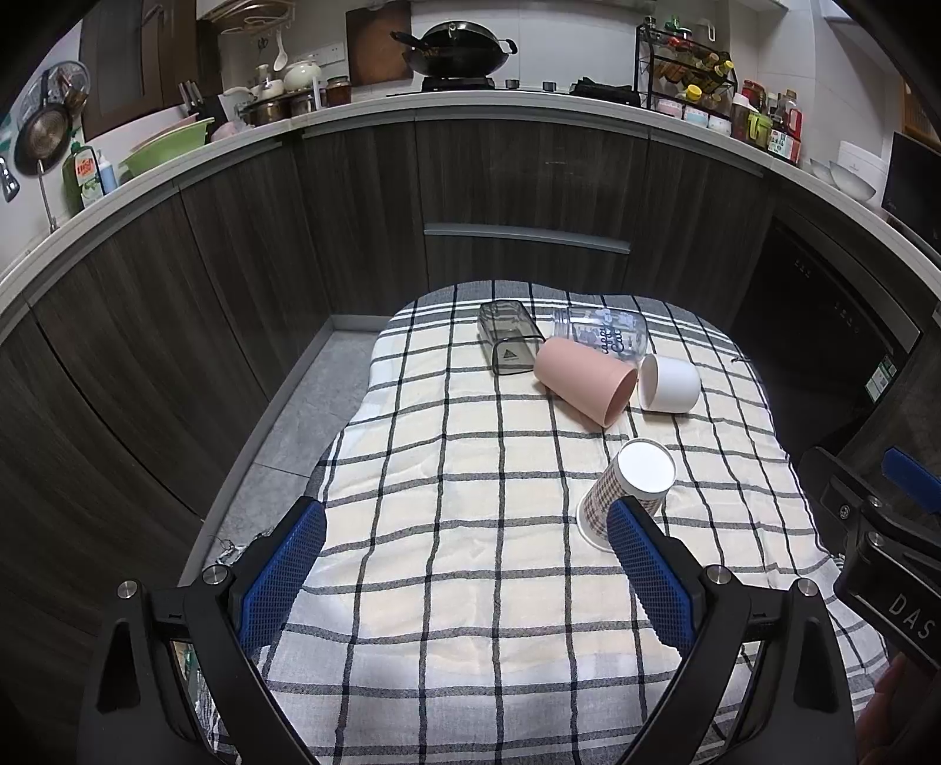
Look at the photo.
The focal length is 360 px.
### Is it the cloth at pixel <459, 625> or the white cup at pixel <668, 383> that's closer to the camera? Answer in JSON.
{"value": "cloth"}

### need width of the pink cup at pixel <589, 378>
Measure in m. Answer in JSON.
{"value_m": 0.066}

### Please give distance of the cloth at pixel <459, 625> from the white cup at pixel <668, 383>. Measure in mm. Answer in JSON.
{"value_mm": 326}

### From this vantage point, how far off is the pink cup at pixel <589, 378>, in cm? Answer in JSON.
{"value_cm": 36.4}

